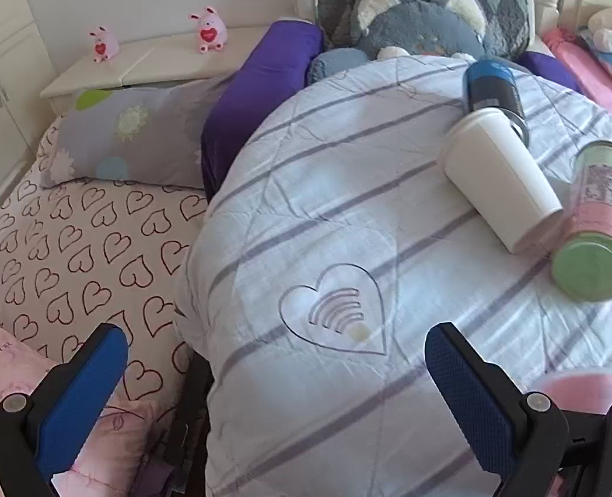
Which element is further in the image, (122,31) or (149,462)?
(122,31)

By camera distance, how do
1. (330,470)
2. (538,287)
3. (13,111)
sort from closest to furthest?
(330,470), (538,287), (13,111)

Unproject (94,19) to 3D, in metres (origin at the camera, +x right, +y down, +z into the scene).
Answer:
(-0.951, -1.042, 1.186)

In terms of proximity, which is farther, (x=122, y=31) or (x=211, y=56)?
(x=122, y=31)

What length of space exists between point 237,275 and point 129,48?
1.489 meters

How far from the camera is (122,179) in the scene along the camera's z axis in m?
0.947

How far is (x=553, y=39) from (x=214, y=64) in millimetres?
1171

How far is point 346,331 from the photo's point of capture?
0.213 metres

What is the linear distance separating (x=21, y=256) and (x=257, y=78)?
84.1 centimetres

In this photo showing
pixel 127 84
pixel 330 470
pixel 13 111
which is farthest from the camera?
pixel 13 111

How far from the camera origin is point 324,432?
180 millimetres

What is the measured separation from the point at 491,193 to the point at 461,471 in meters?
0.181

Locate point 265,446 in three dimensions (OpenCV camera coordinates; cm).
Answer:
(-2.1, 11.8, 19.0)

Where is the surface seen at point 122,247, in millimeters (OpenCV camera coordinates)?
(-454, 3, 815)

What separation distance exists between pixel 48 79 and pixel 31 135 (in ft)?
1.069

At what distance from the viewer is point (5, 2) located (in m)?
0.941

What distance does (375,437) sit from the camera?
6.91 inches

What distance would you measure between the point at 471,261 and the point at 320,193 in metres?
0.128

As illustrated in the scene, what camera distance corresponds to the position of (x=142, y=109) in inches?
36.15

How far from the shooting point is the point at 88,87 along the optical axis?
1055 millimetres

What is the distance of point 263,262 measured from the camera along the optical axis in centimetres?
24.6

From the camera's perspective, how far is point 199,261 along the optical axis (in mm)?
282

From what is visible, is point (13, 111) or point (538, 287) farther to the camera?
point (13, 111)
